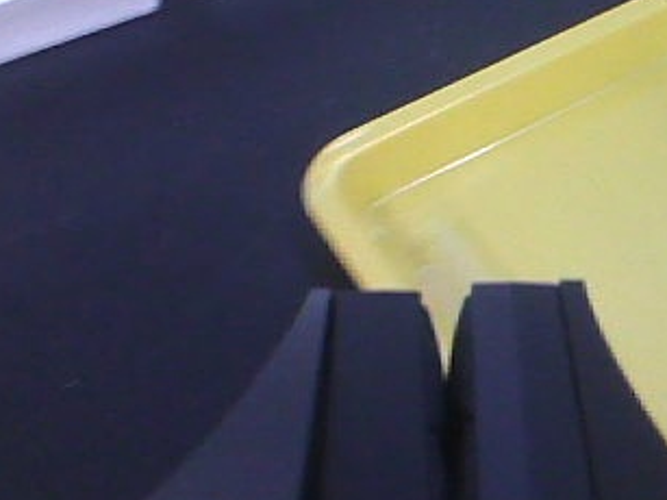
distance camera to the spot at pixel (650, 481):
8.3 cm
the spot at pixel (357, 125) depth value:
56.0 cm
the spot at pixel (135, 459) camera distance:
45.9 cm
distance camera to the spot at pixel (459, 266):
48.8 cm
